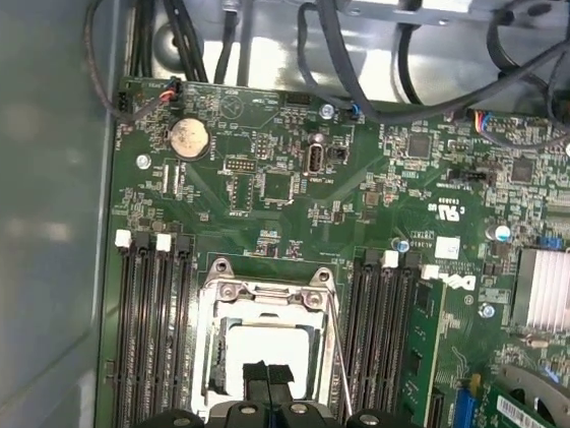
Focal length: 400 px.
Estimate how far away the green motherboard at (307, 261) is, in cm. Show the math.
Actual size ≈ 23.1 cm
Opposite edges: (106, 261), (520, 261)
Size in the image = 520 - 106 = 414 px
Depth = focal length × actual size / size in the image = 400 × 23.1 / 414 = 22.3 cm
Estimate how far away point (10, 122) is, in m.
0.12
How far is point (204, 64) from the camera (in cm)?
22.9
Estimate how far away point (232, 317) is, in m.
0.22
